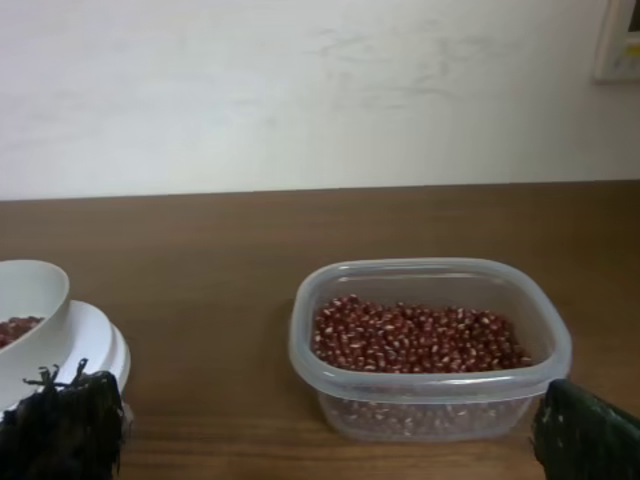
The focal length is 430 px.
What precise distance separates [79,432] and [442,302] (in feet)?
0.893

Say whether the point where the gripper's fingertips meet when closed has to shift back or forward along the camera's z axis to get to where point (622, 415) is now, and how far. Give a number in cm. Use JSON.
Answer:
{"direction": "back", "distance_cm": 2.3}

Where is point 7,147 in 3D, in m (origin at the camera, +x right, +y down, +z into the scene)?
(-0.434, -0.129, 0.612)

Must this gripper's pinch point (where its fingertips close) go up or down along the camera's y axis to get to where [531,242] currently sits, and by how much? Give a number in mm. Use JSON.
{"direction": "up", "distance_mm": 32}

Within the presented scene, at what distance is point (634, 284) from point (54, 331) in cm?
47.9

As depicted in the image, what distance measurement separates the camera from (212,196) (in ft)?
2.040

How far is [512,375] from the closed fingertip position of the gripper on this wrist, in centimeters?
15.9

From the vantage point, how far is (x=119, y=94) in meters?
0.572

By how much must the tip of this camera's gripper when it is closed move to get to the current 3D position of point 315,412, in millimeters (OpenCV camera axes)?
(-6, 83, 199)

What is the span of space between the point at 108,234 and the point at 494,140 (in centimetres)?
51.7

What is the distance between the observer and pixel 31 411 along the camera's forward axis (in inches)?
2.87

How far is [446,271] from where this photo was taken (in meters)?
0.310

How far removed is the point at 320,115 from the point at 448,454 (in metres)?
0.441

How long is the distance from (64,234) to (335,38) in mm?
414

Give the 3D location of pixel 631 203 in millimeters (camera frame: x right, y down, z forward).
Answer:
(403, -47, 541)

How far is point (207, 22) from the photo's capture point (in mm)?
527

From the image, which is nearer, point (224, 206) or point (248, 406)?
point (248, 406)

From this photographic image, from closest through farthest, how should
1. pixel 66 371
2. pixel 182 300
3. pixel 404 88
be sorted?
pixel 66 371
pixel 182 300
pixel 404 88

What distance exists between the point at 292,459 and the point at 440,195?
421 millimetres

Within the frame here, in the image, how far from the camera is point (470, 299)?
313mm

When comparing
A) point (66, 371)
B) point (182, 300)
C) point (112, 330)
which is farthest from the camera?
point (182, 300)

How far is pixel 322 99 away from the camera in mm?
567

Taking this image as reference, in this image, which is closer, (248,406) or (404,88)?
(248,406)

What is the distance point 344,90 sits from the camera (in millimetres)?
561

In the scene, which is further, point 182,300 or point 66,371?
point 182,300

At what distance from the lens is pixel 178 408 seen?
0.304 metres

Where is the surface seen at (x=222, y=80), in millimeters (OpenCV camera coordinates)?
(-126, -205, 561)
